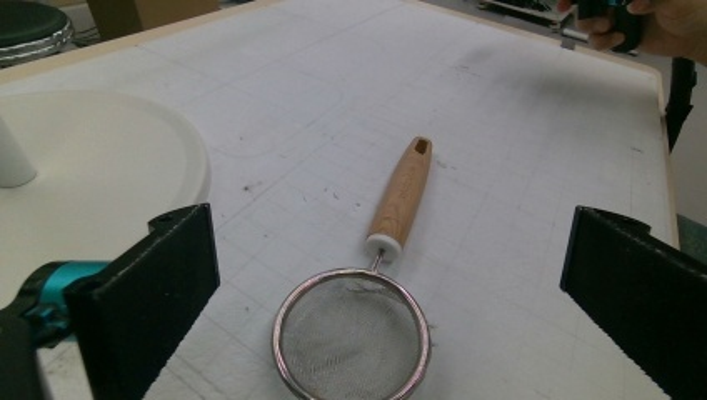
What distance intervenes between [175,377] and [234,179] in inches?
5.14

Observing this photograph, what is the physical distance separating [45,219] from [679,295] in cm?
25.7

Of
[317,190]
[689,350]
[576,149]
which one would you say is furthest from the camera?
[576,149]

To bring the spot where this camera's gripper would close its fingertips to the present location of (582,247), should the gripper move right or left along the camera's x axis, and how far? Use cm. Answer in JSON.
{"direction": "right", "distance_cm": 4.7}

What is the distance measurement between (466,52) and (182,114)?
363 mm

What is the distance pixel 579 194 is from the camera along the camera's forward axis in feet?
0.921

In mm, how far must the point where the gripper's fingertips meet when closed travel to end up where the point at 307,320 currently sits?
90

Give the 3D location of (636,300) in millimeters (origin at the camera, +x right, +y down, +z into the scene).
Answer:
(58, 21, 73)

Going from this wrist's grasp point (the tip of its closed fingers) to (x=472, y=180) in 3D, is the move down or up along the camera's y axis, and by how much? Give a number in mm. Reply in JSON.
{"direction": "up", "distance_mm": 22}

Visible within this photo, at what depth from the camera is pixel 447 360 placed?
0.173 meters

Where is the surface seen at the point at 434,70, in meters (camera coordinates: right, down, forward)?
(0.094, -0.151, 0.421)

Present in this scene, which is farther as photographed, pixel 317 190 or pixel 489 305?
pixel 317 190

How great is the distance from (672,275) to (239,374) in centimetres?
15.5

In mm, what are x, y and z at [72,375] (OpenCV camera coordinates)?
(-112, 70, 142)

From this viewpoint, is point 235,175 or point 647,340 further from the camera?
point 235,175

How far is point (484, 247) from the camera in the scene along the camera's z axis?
0.229 metres

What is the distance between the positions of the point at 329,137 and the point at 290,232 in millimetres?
107

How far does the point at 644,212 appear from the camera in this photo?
275mm

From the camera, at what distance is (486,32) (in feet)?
1.805

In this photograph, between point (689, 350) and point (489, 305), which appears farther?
point (489, 305)

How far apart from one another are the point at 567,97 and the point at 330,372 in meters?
0.405

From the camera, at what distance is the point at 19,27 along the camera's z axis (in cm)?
86.2

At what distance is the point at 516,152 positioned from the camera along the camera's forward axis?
31.4 centimetres

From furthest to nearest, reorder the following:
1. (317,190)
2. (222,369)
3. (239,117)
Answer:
1. (239,117)
2. (317,190)
3. (222,369)

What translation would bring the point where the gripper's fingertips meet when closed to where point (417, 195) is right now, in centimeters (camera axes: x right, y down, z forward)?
(3.2, -1.0, 12.5)

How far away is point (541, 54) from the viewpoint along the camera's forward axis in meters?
0.508

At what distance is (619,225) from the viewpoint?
0.079m
